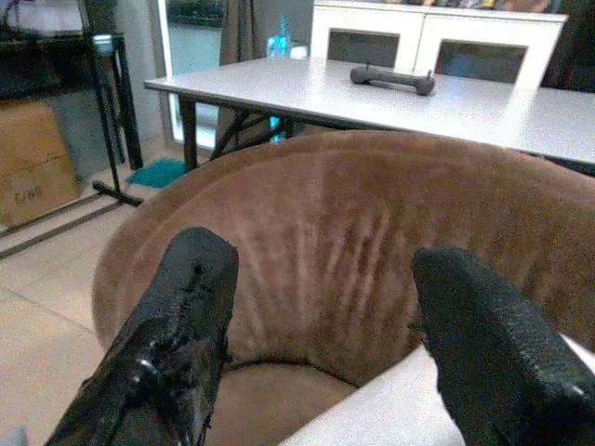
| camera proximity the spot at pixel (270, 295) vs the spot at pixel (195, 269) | the spot at pixel (195, 269) |
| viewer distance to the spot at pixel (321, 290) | 56.0 cm |
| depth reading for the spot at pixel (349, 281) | 54.3 cm |
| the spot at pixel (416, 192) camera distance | 52.5 cm |
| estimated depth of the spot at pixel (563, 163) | 56.8 cm |
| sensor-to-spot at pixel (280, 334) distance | 59.3 cm |
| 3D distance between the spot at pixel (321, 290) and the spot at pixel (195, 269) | 49.7 cm |
